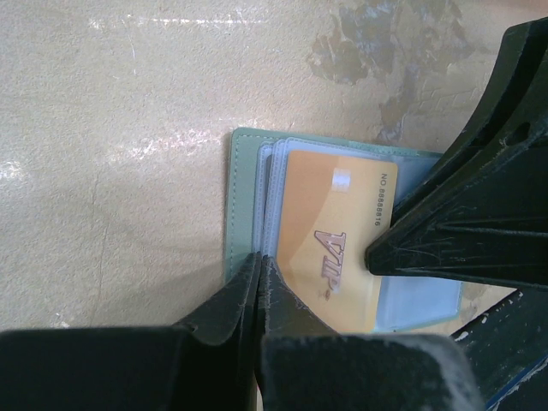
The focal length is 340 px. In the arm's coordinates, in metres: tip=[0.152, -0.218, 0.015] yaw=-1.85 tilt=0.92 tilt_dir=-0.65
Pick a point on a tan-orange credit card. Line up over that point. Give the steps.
Tan-orange credit card: at (337, 196)
Where the gripper would land: (255, 261)
Error right in the picture ~ 0.032 m
Error up in the picture ~ 0.030 m
Picture right, in the arm's axes = (cos(yaw), sin(yaw)) = (cos(-1.85), sin(-1.85)) = (-0.276, -0.961)
Picture up, in the arm's axes = (-sin(yaw), cos(yaw)) = (0.961, -0.276)
Move = error right * picture right + error up * picture up = 0.032 * (-0.276, -0.961) + 0.030 * (0.961, -0.276) = (0.020, -0.039) m
Target = tip + move = (0.152, -0.218) + (0.020, -0.039) = (0.172, -0.257) m
Length of the move = sqrt(0.020**2 + (-0.039)**2) = 0.044 m
Lined up before the move (within 0.02 m)? 0.044 >= 0.02, so no
